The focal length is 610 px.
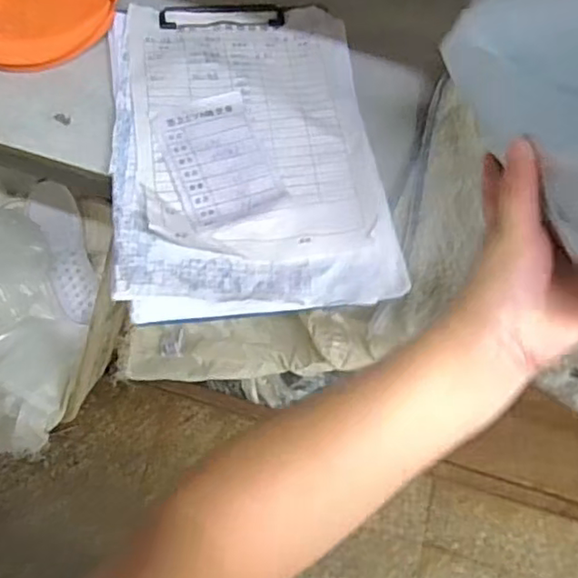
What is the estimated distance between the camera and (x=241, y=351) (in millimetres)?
1328

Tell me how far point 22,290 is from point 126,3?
55.7cm

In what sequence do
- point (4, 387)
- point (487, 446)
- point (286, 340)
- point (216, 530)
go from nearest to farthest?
point (216, 530), point (4, 387), point (286, 340), point (487, 446)

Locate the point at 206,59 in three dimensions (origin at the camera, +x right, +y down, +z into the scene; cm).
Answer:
(-7.5, -20.8, 54.0)

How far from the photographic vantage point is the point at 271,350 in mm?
1331

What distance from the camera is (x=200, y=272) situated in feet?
1.512

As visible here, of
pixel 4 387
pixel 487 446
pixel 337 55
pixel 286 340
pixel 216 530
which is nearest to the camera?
pixel 216 530

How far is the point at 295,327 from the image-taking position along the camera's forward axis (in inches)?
52.19

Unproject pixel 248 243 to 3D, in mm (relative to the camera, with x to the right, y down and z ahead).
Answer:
(-32, -36, 477)

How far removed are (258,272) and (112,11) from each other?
28.0cm

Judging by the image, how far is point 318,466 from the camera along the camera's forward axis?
13.16 inches

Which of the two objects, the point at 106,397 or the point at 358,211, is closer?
the point at 358,211

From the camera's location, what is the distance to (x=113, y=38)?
0.528m

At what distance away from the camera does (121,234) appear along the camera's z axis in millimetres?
455

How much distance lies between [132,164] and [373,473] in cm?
30.0

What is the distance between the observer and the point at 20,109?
0.497m

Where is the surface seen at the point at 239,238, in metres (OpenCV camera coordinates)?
(-0.039, -0.040, 0.476)

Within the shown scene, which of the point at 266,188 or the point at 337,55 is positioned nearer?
the point at 266,188

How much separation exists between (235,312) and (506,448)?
47.84 inches

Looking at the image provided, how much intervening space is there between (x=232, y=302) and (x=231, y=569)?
198 mm

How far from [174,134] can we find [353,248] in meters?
0.175

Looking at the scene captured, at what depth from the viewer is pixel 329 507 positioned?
0.339 metres

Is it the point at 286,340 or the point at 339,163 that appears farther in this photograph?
the point at 286,340
